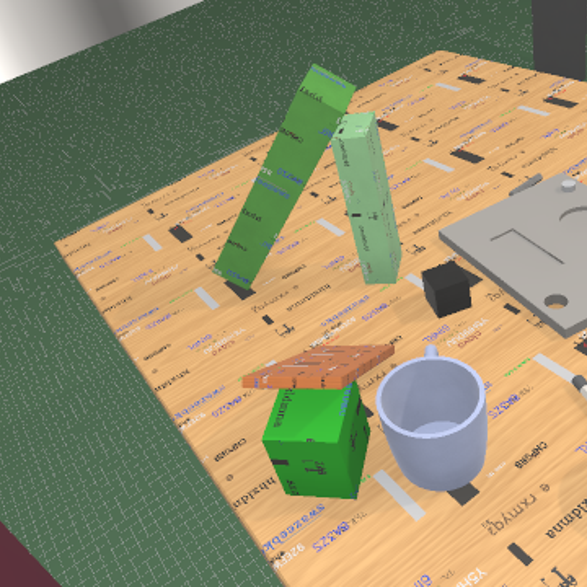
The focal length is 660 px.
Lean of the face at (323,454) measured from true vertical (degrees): 0 deg
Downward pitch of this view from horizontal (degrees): 36 deg
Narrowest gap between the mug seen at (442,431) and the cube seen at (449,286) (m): 0.09 meters
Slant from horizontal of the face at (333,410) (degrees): 0 deg
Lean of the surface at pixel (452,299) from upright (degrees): 0 deg
